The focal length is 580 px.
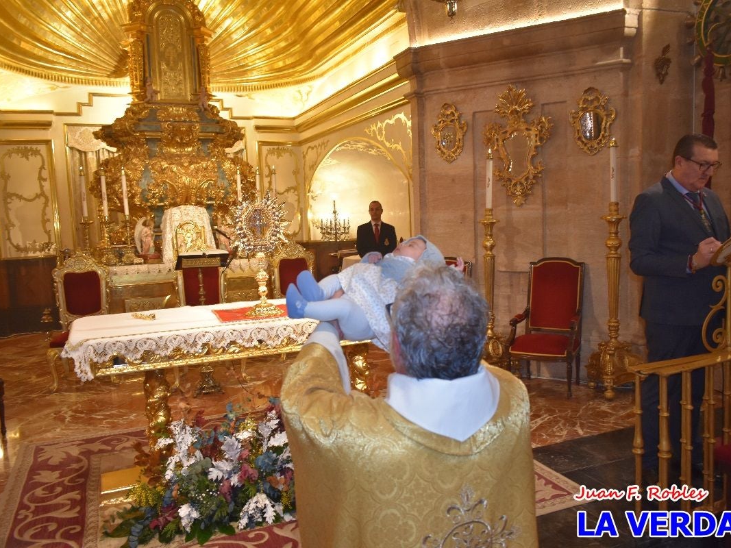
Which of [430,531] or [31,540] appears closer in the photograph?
[430,531]

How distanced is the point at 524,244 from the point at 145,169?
269 inches

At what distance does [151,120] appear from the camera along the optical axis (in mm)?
9994

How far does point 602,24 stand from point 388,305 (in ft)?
15.0

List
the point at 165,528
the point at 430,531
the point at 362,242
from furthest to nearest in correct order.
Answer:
the point at 362,242, the point at 165,528, the point at 430,531

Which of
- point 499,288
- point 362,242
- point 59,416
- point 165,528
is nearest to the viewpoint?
point 165,528

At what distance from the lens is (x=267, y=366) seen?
6807 mm

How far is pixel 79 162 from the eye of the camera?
38.1ft

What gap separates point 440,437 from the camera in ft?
4.34

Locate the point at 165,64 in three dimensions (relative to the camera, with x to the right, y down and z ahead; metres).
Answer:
(-3.47, -3.64, 10.05)

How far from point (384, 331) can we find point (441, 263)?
0.31 m

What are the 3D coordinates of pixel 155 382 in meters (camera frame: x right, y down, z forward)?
(-1.36, 0.70, 3.74)

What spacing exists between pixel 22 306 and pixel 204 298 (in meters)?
5.97

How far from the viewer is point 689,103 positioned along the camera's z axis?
5412 millimetres

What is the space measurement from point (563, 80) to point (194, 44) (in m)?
7.06

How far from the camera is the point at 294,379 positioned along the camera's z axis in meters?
1.54

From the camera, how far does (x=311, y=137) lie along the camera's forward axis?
12.1 m

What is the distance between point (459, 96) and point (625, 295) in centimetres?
270

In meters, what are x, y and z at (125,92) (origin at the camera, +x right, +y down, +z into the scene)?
(-5.04, -3.82, 12.19)

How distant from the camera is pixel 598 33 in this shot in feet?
17.2

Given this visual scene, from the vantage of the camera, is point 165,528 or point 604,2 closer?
point 165,528

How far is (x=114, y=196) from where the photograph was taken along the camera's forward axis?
9.88m
